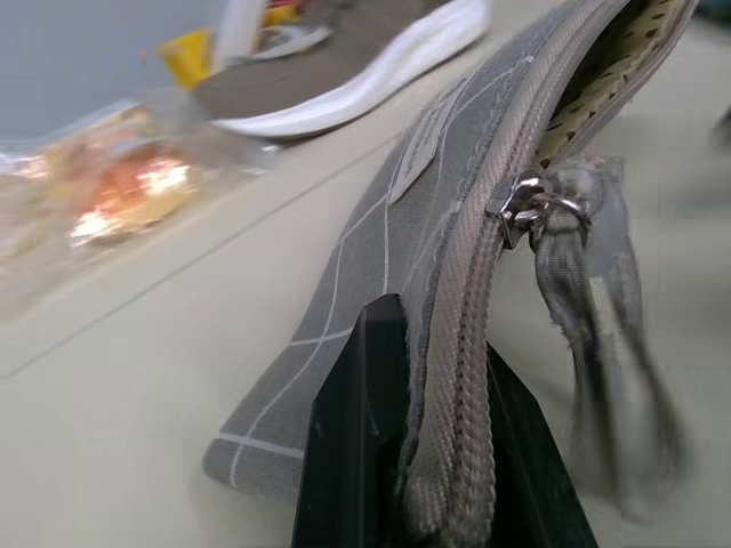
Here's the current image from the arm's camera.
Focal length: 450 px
Q1. i need the depth for the spot at (x=103, y=320)
A1. Roughly 9.5 in

Q2. i need the depth for the spot at (x=207, y=199)
A2. Roughly 12.6 in

Q3. i need the depth for the spot at (x=267, y=127)
A3. Roughly 13.1 in

